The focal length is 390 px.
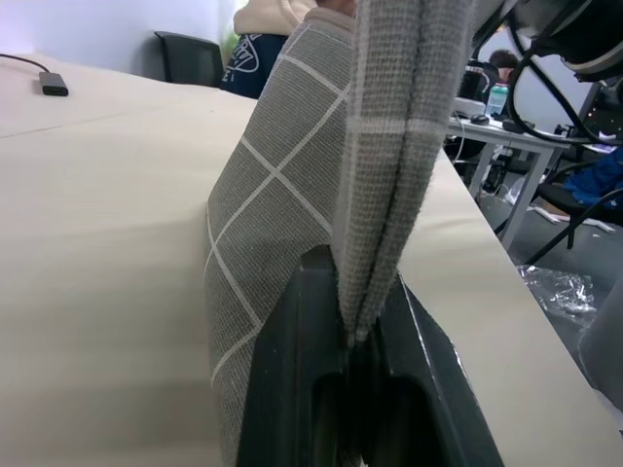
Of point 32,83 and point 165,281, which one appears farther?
point 32,83

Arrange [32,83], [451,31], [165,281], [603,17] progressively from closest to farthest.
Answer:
[451,31]
[165,281]
[603,17]
[32,83]

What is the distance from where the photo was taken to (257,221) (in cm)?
13.7

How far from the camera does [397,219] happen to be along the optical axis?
0.06m

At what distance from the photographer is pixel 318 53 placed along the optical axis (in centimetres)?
13.5

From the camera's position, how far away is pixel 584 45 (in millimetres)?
259

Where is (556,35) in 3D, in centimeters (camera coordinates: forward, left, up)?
(25.5, -16.6, 13.5)

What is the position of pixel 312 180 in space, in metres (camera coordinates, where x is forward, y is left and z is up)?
(0.125, -0.001, 0.018)

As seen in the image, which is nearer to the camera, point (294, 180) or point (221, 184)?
point (294, 180)

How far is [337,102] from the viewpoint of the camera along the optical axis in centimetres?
12.4

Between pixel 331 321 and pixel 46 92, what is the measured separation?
1.817 feet

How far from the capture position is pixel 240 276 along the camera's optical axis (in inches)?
5.05

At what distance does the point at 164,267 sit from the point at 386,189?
6.14 inches

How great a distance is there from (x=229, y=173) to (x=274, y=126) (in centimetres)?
4.5

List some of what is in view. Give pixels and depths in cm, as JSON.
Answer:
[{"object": "grey pouch", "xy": [291, 185], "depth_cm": 13.1}]

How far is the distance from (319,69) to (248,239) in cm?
6.4

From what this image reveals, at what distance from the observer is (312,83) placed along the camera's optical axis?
0.13 metres

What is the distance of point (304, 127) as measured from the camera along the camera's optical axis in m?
0.13
